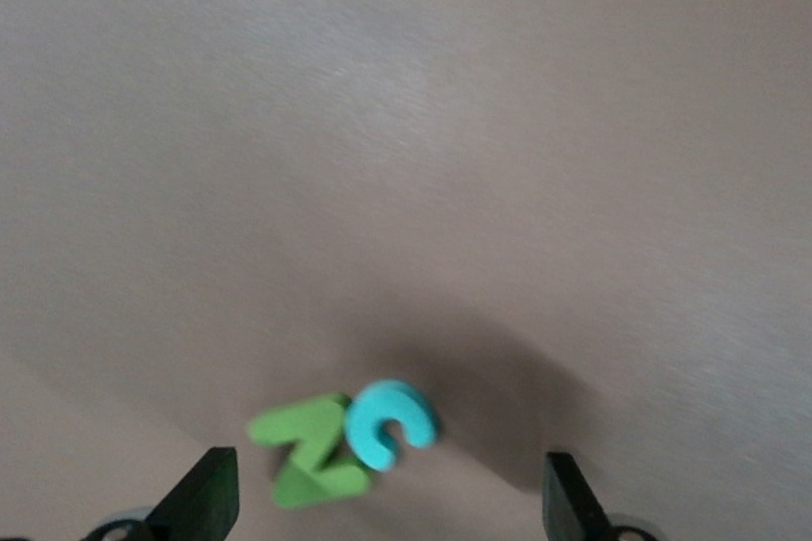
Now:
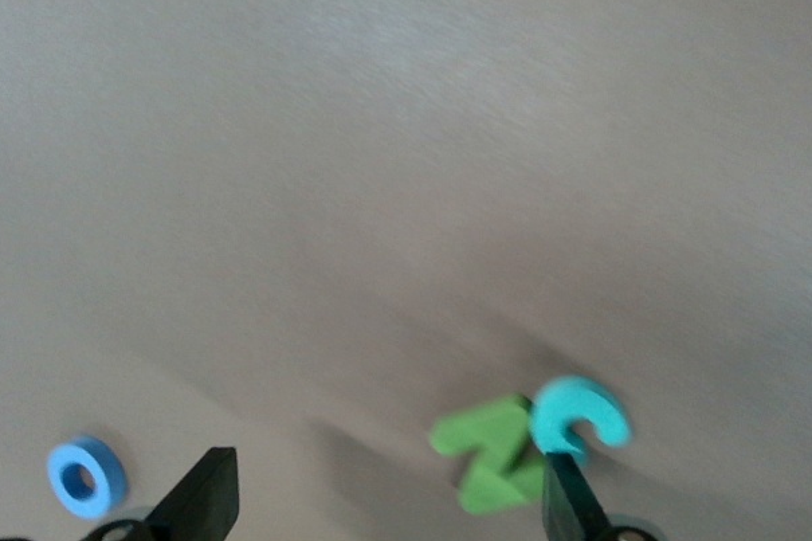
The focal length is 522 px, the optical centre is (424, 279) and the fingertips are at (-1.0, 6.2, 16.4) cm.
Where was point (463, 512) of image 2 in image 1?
[274, 506]
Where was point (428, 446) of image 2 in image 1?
[249, 438]
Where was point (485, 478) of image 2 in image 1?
[298, 473]
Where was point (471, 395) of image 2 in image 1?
[297, 390]
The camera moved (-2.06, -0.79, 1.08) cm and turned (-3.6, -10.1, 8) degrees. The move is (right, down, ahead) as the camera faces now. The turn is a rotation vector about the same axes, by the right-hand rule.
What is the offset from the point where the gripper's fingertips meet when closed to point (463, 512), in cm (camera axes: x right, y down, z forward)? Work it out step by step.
Match in image 1: (274, 506)
Lens distortion: small
With the camera's turn undone = (274, 506) rotated by (3.6, 10.1, -8) degrees = (401, 474)
Parallax in x = 401 - 463 = -62 px
Pixels from centre = 401 - 424 = -23 px
Depth = (focal length * move right - pixels from centre * move ahead) / parallax = (522 * (-2.06) - (-23) * 1.08) / (-62) = (-1075.32 - (-24.84)) / (-62) = -1050.48 / (-62) = 16.9 cm
Right of the camera = (x - centre x) * depth / focal length = (463 - 424) * 16.9 / 522 = 1.3 cm
Down from the camera = (y - centre y) * depth / focal length = (512 - 279) * 16.9 / 522 = 7.5 cm
From the fingertips = (right, down, depth) - fingertips = (1.3, 7.5, 16.9) - (-1.0, 6.2, 16.4) = (2.3, 1.3, 0.5) cm
Between the fingers? maybe
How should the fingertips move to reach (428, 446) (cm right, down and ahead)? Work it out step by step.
Match in image 1: (249, 438)
Lens distortion: small
With the camera's turn undone = (249, 438) rotated by (3.6, 10.1, -8) degrees = (368, 413)
Parallax in x = 368 - 428 = -60 px
Pixels from centre = 368 - 424 = -56 px
Depth = (focal length * move right - pixels from centre * move ahead) / parallax = (522 * (-2.06) - (-56) * 1.08) / (-60) = (-1075.32 - (-60.48)) / (-60) = -1014.84 / (-60) = 16.9 cm
Right of the camera = (x - centre x) * depth / focal length = (428 - 424) * 16.9 / 522 = 0.1 cm
Down from the camera = (y - centre y) * depth / focal length = (446 - 279) * 16.9 / 522 = 5.4 cm
From the fingertips = (right, down, depth) - fingertips = (0.1, 5.4, 16.9) - (-1.0, 6.2, 16.4) = (1.1, -0.8, 0.5) cm
Between the fingers? maybe
